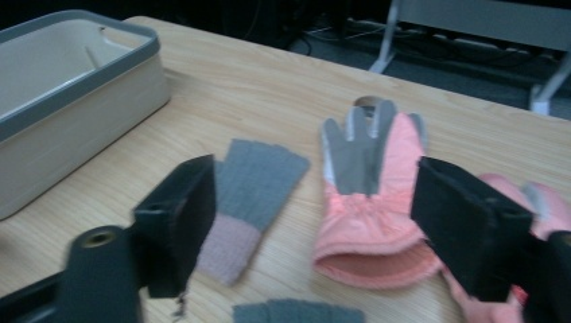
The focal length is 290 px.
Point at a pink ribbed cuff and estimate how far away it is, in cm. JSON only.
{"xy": [230, 242], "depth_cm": 24.1}
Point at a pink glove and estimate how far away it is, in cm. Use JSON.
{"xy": [536, 197], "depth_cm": 23.9}
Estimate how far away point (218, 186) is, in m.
0.291
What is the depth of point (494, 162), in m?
0.319
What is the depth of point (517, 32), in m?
1.244
